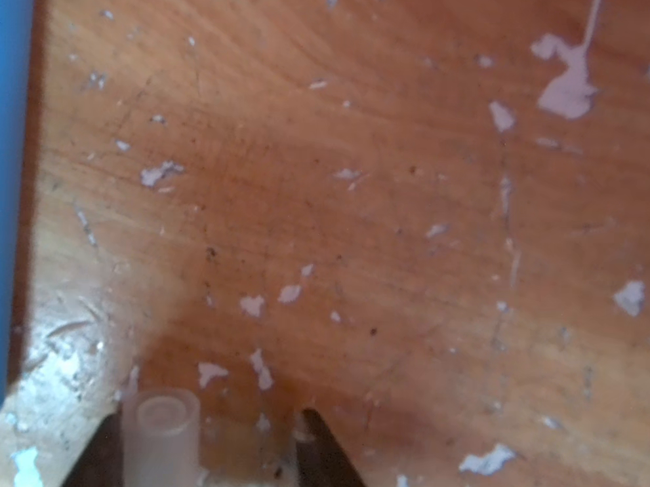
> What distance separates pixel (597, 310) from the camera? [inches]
4.5
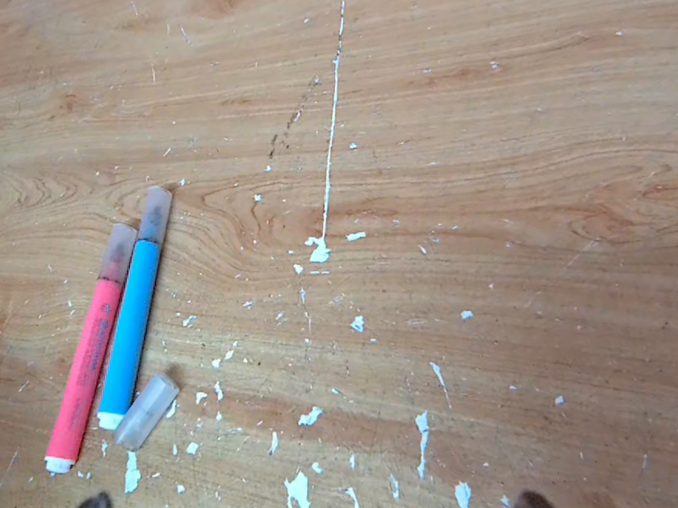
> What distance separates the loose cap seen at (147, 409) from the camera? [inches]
11.5
